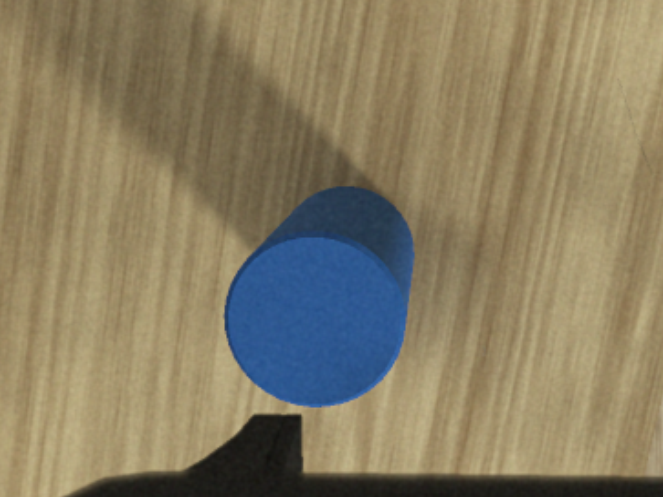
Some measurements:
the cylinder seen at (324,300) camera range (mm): 162
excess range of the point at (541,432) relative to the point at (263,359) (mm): 58
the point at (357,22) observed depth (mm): 210
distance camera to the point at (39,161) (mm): 224
